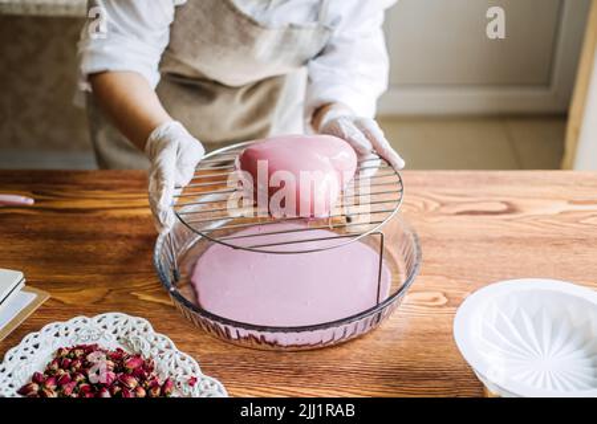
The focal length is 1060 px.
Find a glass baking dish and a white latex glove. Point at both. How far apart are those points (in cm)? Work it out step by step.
Glass baking dish: at (287, 338), depth ~ 111.2 cm
White latex glove: at (170, 168), depth ~ 122.3 cm
Difference across the image ~ 22.7 cm
Depth difference = 122.3 - 111.2 = 11.1 cm
Total distance = sqrt(difference across the image**2 + depth difference**2) = sqrt(22.7**2 + 11.1**2) = 25.3 cm
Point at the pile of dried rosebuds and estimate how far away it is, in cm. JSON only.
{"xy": [97, 375], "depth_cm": 107.8}
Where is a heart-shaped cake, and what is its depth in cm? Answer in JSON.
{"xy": [299, 174], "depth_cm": 117.6}
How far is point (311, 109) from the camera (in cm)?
152.6
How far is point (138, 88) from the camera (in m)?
1.399
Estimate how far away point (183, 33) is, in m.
1.490
